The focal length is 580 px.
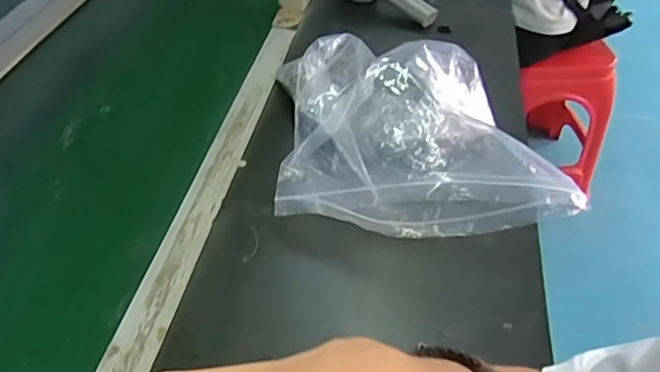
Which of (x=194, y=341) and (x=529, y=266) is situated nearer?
(x=194, y=341)

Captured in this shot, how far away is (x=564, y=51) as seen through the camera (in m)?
1.344

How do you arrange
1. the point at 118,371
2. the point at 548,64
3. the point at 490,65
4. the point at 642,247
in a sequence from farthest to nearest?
the point at 642,247
the point at 548,64
the point at 490,65
the point at 118,371

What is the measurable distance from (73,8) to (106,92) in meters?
0.248

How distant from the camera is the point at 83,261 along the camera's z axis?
52.5 cm

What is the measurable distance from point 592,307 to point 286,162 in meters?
1.530

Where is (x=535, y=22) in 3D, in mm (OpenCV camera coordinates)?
(445, -354, 1236)

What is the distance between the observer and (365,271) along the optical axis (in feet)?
1.694

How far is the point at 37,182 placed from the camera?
0.594 metres

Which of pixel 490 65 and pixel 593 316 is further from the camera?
pixel 593 316

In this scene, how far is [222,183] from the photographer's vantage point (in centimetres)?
57.8

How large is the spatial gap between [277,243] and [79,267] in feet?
0.580

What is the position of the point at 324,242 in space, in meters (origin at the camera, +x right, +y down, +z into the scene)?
(-0.005, 0.051, 0.520)

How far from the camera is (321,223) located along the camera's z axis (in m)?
0.520

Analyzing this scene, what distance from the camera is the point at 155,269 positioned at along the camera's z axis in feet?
1.679

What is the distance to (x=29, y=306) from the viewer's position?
1.564ft

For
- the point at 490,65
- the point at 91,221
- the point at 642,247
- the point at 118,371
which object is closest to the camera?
the point at 118,371

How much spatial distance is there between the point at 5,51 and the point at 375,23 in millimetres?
518

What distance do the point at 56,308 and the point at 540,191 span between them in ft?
1.348

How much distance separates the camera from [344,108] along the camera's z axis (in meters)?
0.546

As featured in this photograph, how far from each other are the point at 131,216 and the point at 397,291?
27.4cm

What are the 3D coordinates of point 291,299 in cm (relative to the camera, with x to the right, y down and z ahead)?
(-3.2, 9.5, 49.1)

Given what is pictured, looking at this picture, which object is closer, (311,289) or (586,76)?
(311,289)
